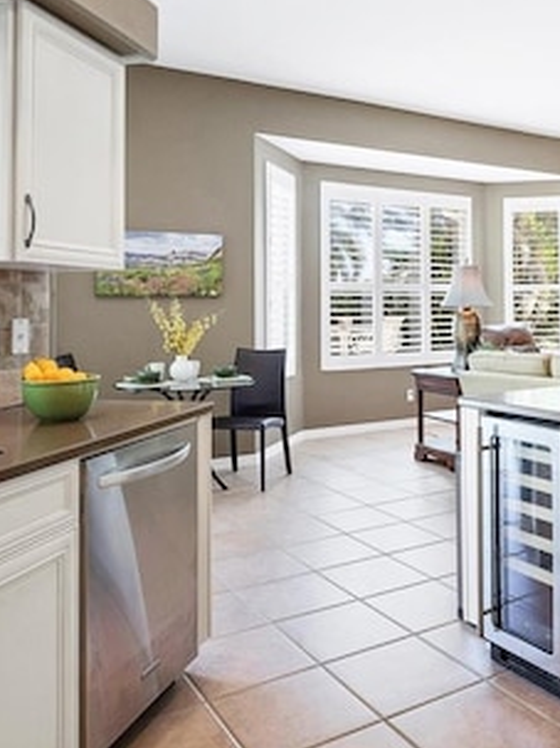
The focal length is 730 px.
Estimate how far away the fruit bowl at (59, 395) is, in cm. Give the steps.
Opposite edges: (22, 399), (98, 391)
True size: about 22.4 cm
Size in pixels = sqrt((98 - 22)^2 + (399 - 391)^2) = 76 px
Distance from the camera = focal length * true size / size in pixels = 730 * 22.4 / 76 = 215.2 cm
